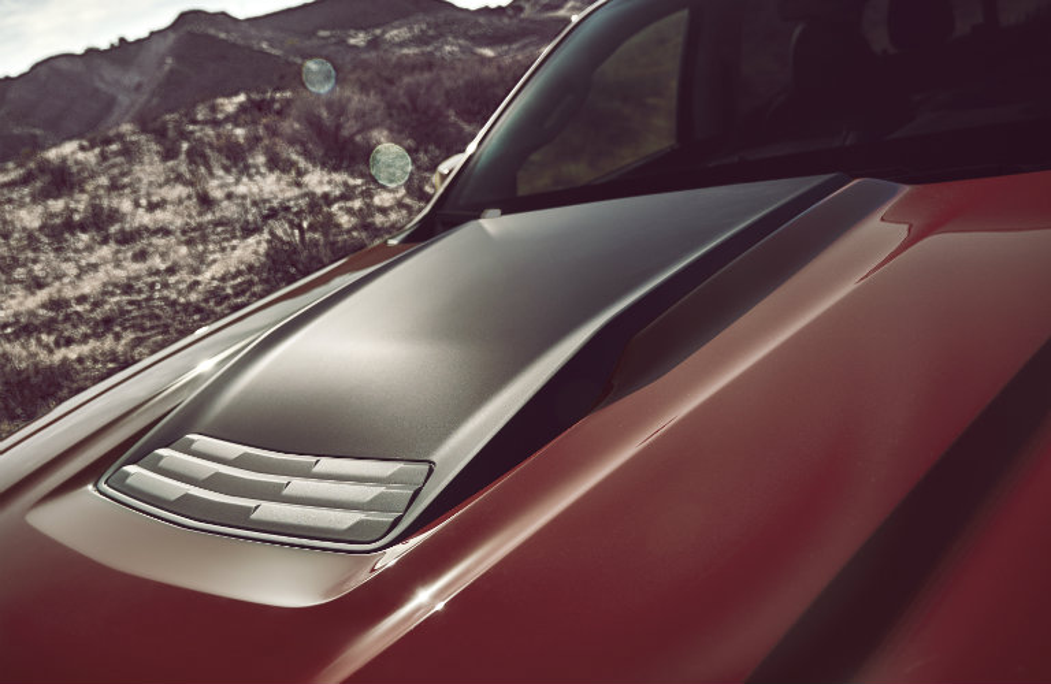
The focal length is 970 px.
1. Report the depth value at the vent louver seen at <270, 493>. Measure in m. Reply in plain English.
The range from the camera to the vent louver seen at <270, 493> is 1.275 m.
